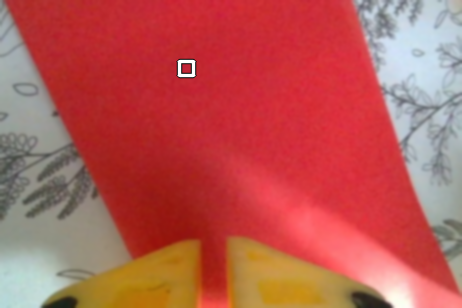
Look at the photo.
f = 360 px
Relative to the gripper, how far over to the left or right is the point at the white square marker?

Left 0.3 inches

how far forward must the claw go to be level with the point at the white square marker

1.2 inches

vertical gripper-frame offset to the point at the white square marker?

Up 1.6 inches

